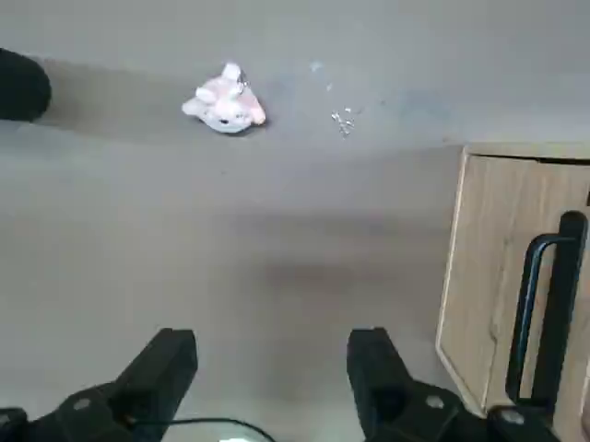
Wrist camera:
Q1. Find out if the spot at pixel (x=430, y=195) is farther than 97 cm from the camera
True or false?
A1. false

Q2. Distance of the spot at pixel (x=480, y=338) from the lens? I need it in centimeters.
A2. 45.7 cm

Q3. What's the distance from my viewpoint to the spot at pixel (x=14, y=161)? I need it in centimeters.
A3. 54.8 cm

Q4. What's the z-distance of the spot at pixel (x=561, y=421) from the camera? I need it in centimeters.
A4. 31.4 cm

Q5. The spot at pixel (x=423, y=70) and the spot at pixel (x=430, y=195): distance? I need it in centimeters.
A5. 18.2 cm

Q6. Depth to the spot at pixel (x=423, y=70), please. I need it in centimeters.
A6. 50.5 cm

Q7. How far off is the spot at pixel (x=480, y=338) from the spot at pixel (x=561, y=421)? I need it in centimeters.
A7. 14.6 cm

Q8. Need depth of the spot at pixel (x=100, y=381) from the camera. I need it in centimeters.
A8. 63.0 cm

